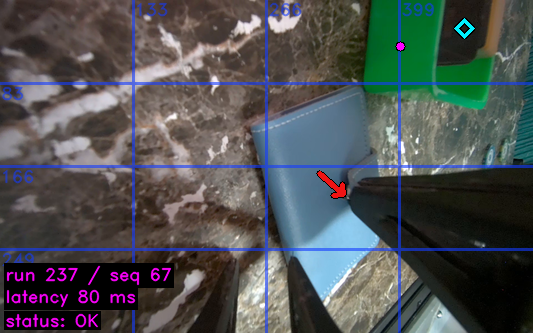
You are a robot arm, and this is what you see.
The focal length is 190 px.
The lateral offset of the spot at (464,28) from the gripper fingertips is 11.6 cm to the right.
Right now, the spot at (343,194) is 6.0 cm from the gripper tips.
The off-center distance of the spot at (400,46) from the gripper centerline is 7.7 cm to the right.
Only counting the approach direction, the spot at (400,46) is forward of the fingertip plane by 5.4 cm.
